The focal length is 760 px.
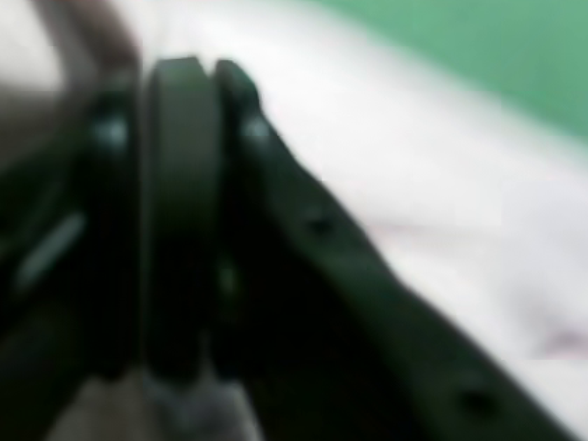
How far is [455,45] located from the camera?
318mm

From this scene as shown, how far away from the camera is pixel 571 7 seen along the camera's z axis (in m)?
0.36

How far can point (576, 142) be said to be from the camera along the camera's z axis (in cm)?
34.0

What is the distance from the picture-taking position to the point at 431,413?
0.07 metres

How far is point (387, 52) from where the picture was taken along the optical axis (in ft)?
0.97

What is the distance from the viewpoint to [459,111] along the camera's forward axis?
300 mm

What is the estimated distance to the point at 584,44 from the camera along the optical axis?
361mm
